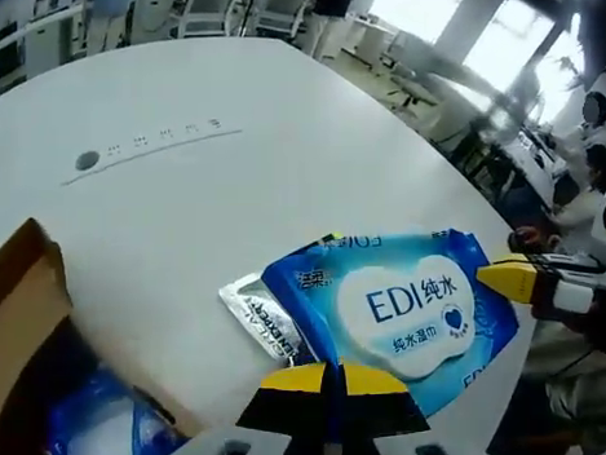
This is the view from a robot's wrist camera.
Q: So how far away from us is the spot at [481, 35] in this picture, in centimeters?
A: roughly 246.7 cm
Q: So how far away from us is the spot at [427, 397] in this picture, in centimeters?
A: roughly 11.1 cm
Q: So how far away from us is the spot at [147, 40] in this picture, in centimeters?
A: roughly 180.0 cm
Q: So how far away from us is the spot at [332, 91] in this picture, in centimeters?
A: roughly 62.7 cm
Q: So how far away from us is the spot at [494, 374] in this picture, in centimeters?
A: roughly 25.1 cm
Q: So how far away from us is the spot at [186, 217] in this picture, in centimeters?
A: roughly 28.1 cm
